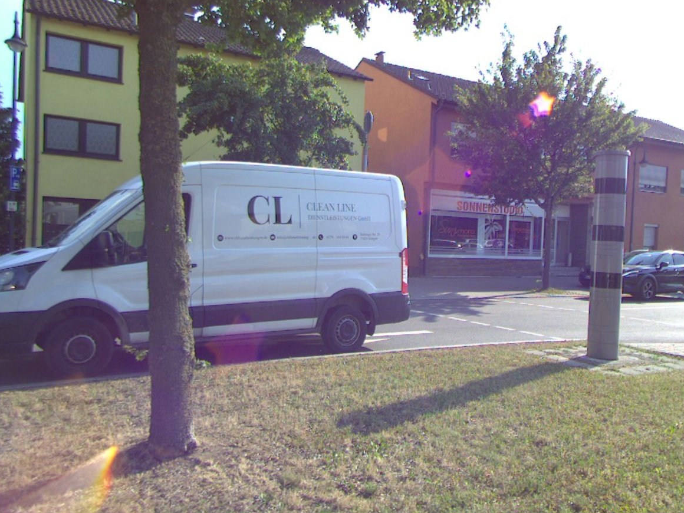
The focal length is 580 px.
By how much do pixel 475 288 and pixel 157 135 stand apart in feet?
52.8

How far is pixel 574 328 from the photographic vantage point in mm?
10471

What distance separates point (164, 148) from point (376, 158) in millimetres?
23099

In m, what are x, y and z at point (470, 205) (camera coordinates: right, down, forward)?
(5.46, -2.08, 24.48)

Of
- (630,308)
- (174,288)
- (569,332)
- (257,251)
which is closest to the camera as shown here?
(174,288)

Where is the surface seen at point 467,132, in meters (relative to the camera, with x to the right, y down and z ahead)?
(4.42, -4.16, 20.11)

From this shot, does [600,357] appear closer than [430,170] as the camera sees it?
Yes

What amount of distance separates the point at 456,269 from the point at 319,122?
36.8ft

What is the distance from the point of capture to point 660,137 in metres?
28.8

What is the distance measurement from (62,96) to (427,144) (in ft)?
42.3

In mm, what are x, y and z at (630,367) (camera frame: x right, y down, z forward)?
(3504, 1286, 6908)

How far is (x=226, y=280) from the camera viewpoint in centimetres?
691

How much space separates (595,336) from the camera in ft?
24.9

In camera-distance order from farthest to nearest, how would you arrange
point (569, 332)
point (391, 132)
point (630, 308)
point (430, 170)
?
1. point (391, 132)
2. point (430, 170)
3. point (630, 308)
4. point (569, 332)

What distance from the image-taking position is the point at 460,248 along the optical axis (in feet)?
80.4

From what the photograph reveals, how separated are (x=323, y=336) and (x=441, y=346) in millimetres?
2088

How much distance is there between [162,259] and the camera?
135 inches

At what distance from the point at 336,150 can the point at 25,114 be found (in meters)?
8.56

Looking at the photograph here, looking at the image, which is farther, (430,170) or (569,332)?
(430,170)

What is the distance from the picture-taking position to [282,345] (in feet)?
26.6

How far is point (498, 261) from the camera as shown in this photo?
25354 millimetres

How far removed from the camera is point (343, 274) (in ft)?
25.5
